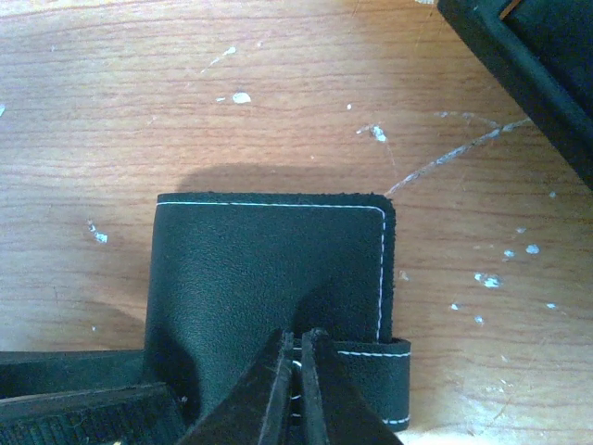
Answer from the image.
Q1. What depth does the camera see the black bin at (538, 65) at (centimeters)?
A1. 7.7 centimeters.

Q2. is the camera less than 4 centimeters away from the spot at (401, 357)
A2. No.

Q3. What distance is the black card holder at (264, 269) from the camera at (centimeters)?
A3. 10.3 centimeters.

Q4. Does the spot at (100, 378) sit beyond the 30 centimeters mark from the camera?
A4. No.

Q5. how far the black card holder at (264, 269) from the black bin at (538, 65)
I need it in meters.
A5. 0.081 meters.

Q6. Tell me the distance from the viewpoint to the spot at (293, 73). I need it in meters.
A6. 0.124 meters.

